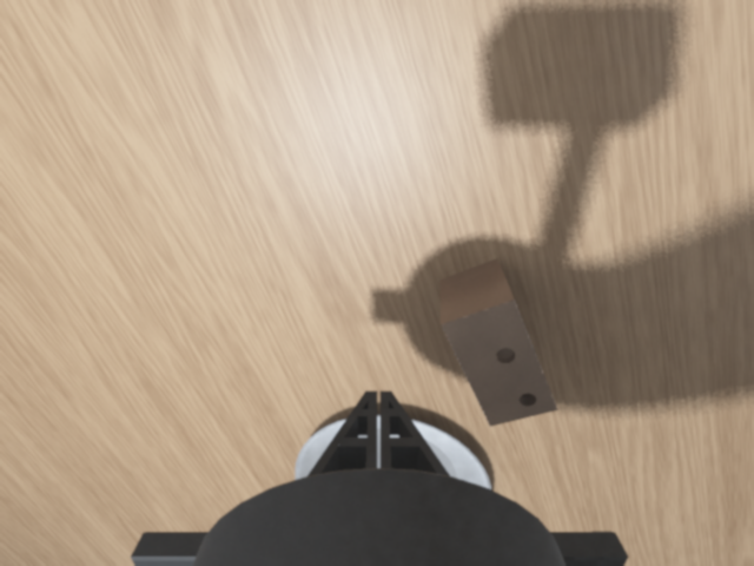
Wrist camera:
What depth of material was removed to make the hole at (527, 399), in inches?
0.3
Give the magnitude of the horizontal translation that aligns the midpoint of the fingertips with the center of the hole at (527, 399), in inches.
3.0
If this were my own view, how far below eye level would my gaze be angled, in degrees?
64
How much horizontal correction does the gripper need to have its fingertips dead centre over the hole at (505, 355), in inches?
2.1
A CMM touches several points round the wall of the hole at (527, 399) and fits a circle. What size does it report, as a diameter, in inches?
0.3
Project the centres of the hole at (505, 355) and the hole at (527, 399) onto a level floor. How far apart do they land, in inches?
1.1
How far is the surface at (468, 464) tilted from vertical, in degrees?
62
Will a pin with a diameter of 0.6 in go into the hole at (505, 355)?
no
